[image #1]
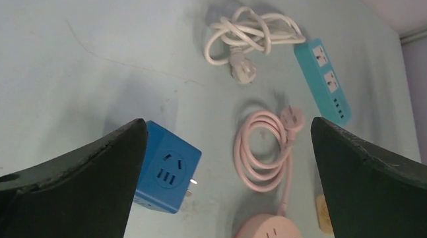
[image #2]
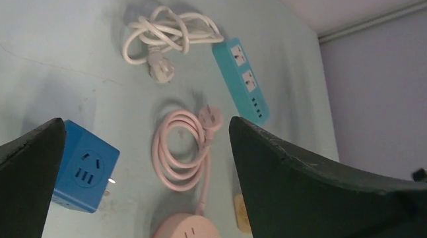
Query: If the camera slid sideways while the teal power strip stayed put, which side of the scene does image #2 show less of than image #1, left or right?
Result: left
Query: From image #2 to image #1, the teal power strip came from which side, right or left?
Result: left
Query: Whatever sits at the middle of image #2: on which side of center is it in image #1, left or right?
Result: right
